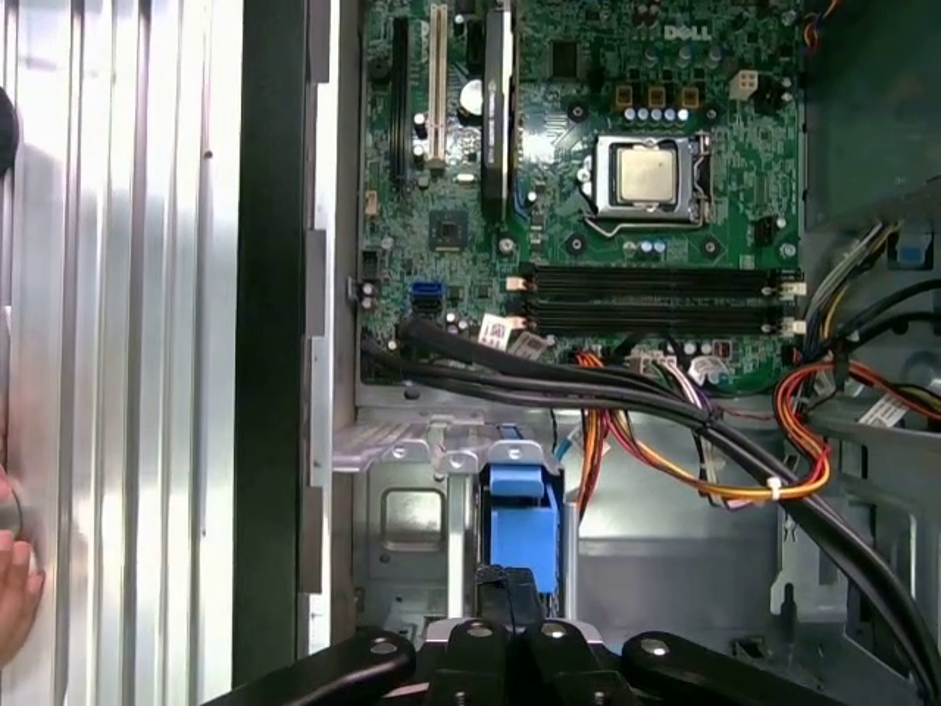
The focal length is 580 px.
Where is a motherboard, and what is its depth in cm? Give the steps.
Position in the image: (582, 162)
Opposite edges: (362, 195), (800, 195)
Size in the image = 800 - 362 = 438 px
Physical size: about 24.7 cm
Distance = focal length * physical size / size in the image = 580 * 24.7 / 438 = 32.7 cm
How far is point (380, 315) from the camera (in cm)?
32.4
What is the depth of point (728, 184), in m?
0.327
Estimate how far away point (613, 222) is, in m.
0.326
